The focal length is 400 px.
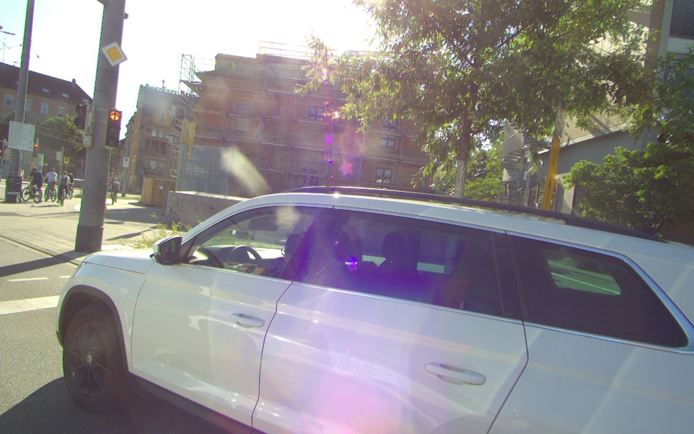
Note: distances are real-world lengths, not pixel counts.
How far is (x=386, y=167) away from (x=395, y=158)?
1.03 metres

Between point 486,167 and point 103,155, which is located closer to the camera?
point 486,167

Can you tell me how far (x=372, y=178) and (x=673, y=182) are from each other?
779 inches

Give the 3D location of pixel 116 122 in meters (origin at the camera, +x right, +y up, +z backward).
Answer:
(-5.12, 2.01, -8.69)

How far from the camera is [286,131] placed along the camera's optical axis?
107 ft

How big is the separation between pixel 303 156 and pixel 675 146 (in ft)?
97.7

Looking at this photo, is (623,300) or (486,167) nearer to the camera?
(623,300)

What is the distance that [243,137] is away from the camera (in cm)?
3314

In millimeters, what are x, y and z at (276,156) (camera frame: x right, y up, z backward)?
(-5760, 4736, -32049)

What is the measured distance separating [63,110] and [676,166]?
302 feet

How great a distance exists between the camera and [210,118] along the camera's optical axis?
109 feet

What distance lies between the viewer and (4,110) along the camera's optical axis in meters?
69.2

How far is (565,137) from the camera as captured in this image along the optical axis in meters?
4.82

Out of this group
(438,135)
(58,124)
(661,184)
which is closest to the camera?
(438,135)

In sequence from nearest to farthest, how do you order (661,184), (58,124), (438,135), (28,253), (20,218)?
(438,135) < (28,253) < (20,218) < (661,184) < (58,124)

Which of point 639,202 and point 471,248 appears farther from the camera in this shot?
point 639,202

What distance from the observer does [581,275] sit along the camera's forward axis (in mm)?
1574

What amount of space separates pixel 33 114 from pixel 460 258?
93.5m

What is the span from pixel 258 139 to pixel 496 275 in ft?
109

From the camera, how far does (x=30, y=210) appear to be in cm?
1626

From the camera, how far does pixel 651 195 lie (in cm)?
1821

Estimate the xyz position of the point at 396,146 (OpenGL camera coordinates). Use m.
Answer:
(4.09, 5.61, -33.32)

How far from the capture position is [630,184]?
19.6 metres
